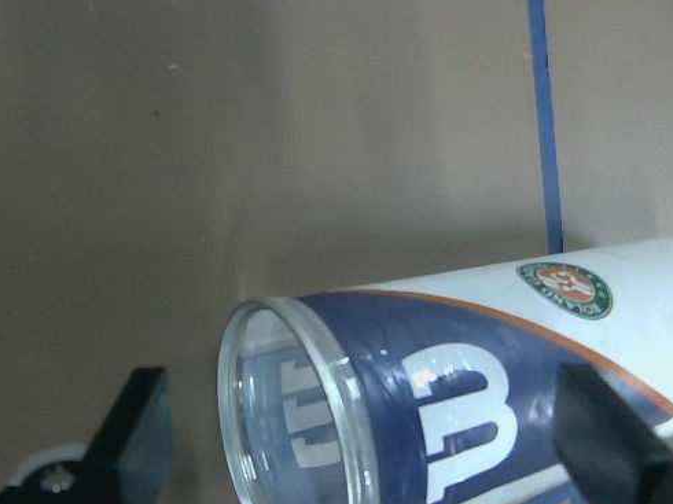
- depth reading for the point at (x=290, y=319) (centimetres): 16.0
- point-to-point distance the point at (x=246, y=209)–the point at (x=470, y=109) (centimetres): 10.4
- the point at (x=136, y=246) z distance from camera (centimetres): 18.9
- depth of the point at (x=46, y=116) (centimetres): 17.3
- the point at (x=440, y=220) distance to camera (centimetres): 25.1
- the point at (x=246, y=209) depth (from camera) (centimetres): 20.7
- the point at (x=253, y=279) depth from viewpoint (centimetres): 21.0
